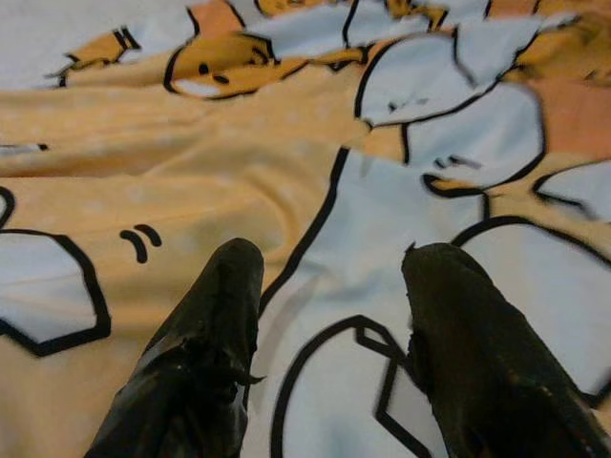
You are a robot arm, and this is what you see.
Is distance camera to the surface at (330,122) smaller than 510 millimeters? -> yes
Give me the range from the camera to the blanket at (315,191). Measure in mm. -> 225 millimeters
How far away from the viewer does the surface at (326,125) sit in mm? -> 306 millimeters
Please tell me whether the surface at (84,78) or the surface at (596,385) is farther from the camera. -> the surface at (84,78)
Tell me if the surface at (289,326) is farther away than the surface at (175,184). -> no
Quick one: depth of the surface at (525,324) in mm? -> 68 millimeters
